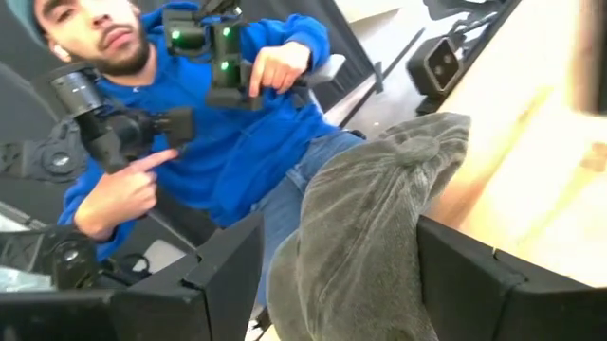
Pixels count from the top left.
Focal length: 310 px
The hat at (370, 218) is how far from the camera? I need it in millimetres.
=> 106 millimetres
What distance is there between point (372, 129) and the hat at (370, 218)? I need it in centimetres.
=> 182.8 centimetres
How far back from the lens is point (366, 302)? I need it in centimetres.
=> 9.8 centimetres
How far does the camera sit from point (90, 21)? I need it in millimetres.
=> 559 millimetres
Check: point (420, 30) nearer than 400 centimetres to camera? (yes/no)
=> yes
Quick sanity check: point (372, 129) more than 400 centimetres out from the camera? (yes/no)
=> no
